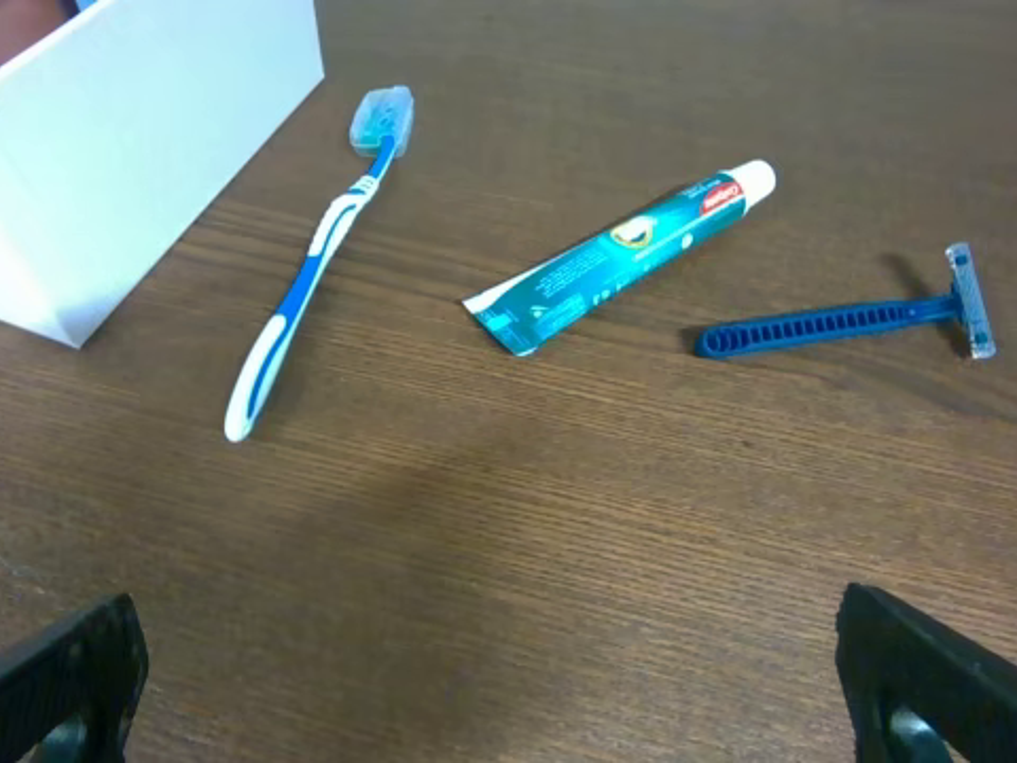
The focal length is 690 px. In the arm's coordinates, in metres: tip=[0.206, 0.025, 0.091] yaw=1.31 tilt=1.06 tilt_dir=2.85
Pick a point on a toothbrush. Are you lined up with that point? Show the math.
Toothbrush: pixel (310, 276)
Going straight down, the gripper lands at: (453, 747)
Gap right in the image ≈ -0.058 m
Gap up in the image ≈ 0.154 m
Image right, in the arm's axes = (cos(yaw), sin(yaw)) = (cos(1.31), sin(1.31)) = (0.258, 0.966)
Image up, in the arm's axes = (-sin(yaw), cos(yaw)) = (-0.966, 0.258)
Move = gap right · image right + gap up · image up = -0.058 · (0.258, 0.966) + 0.154 · (-0.966, 0.258) = (-0.164, -0.016) m
Target = tip + move = (0.206, 0.025) + (-0.164, -0.016) = (0.042, 0.009) m
Length of the move = √((-0.164)² + (-0.016)²) = 0.165 m
Lined up (within 0.02 m)? 0.165 ≥ 0.02, so no
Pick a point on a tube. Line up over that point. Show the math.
Tube: pixel (617, 253)
Going straight down, the gripper lands at: (453, 747)
Gap right in the image ≈ 0.058 m
Gap up in the image ≈ 0.167 m
Image right, in the arm's axes = (cos(yaw), sin(yaw)) = (cos(1.31), sin(1.31)) = (0.258, 0.966)
Image up, in the arm's axes = (-sin(yaw), cos(yaw)) = (-0.966, 0.258)
Move = gap right · image right + gap up · image up = 0.058 · (0.258, 0.966) + 0.167 · (-0.966, 0.258) = (-0.146, 0.099) m
Target = tip + move = (0.206, 0.025) + (-0.146, 0.099) = (0.060, 0.124) m
Length of the move = √((-0.146)² + 0.099²) = 0.176 m
Lined up before the move (within 0.02 m)? 0.176 ≥ 0.02, so no
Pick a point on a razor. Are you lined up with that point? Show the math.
Razor: pixel (842, 323)
Going straight down, the gripper lands at: (453, 747)
Gap right in the image ≈ 0.144 m
Gap up in the image ≈ 0.143 m
Image right, in the arm's axes = (cos(yaw), sin(yaw)) = (cos(1.31), sin(1.31)) = (0.258, 0.966)
Image up, in the arm's axes = (-sin(yaw), cos(yaw)) = (-0.966, 0.258)
Move = gap right · image right + gap up · image up = 0.144 · (0.258, 0.966) + 0.143 · (-0.966, 0.258) = (-0.101, 0.176) m
Target = tip + move = (0.206, 0.025) + (-0.101, 0.176) = (0.105, 0.201) m
Length of the move = √((-0.101)² + 0.176²) = 0.203 m
Lined up (within 0.02 m)? 0.203 ≥ 0.02, so no
